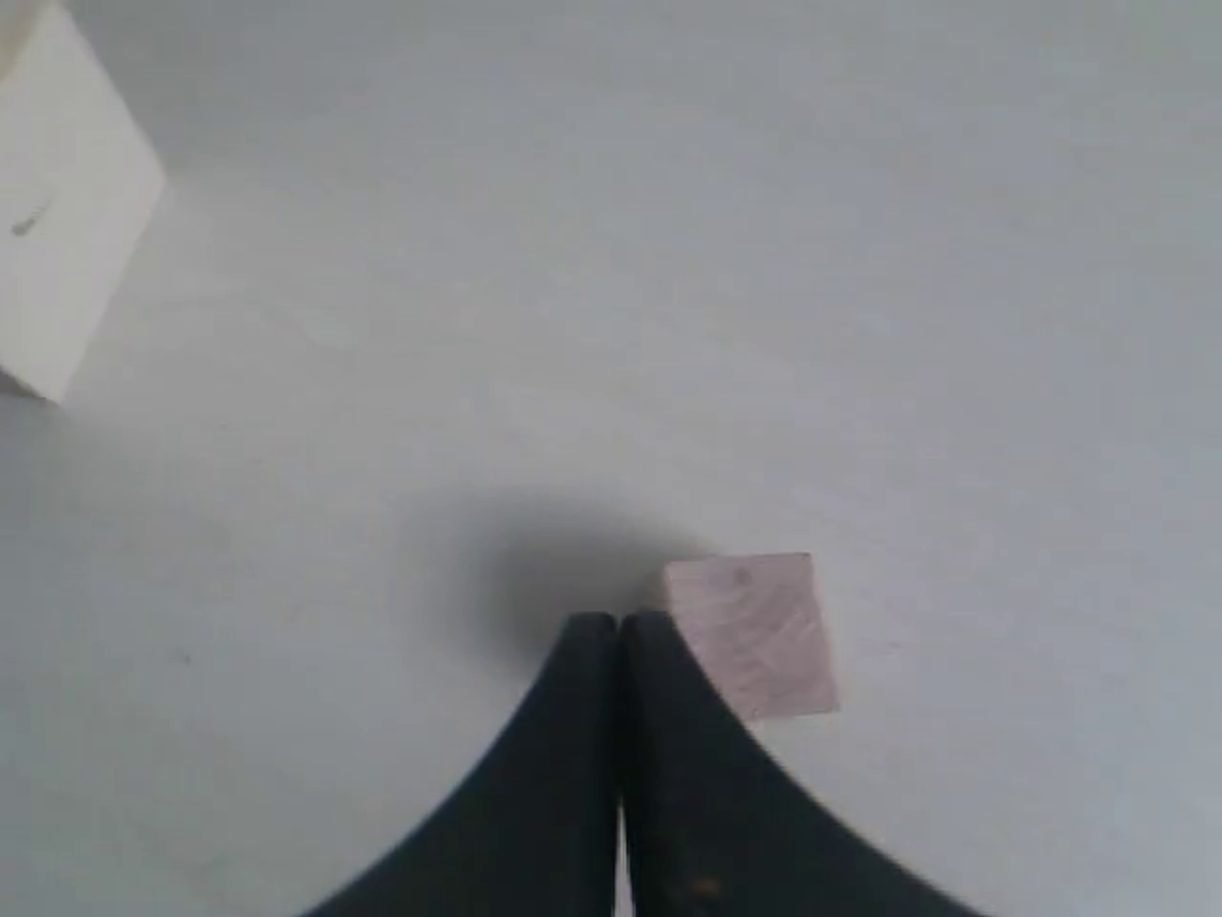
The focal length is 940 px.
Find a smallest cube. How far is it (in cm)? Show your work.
Pixel: (749, 616)
Endpoints: (736, 558), (756, 719)
Span in pixels = sqrt((756 - 736)^2 + (719 - 558)^2) = 162 px
Real span ≈ 3.8 cm
Distance = focal length * real span / span in pixels = 940 * 3.8 / 162 = 22.0 cm
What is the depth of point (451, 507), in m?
0.274
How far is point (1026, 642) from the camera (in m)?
0.282
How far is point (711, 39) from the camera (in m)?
0.339
